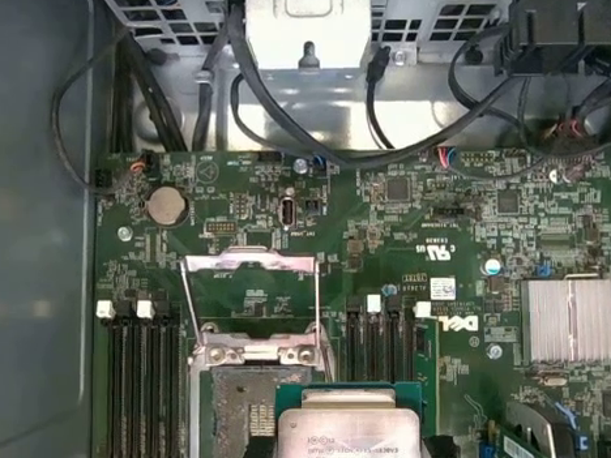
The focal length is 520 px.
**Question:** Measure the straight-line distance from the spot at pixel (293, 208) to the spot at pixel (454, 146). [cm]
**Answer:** 9.4 centimetres

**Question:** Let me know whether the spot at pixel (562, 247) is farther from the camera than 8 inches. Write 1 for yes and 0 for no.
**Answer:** 1

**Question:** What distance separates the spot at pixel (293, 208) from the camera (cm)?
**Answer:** 26.6 centimetres

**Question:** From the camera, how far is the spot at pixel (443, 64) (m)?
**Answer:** 0.298 metres

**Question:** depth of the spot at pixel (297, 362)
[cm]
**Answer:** 26.3 centimetres

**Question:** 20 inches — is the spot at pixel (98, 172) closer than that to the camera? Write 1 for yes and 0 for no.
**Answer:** 1

